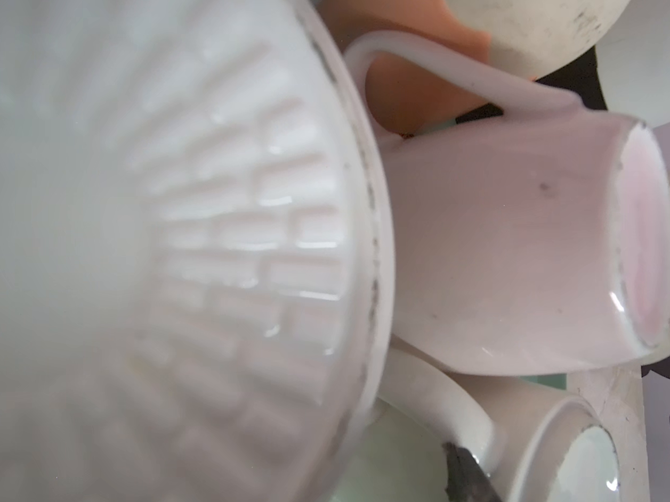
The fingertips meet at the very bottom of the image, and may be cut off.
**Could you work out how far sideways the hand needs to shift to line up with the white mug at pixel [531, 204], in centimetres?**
Measured left/right from the fingertips, the white mug at pixel [531, 204] sits 4 centimetres right.

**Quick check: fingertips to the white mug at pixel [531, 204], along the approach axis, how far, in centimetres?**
Depth-wise, along the approach, the white mug at pixel [531, 204] lies in front of the fingers by 2 centimetres.

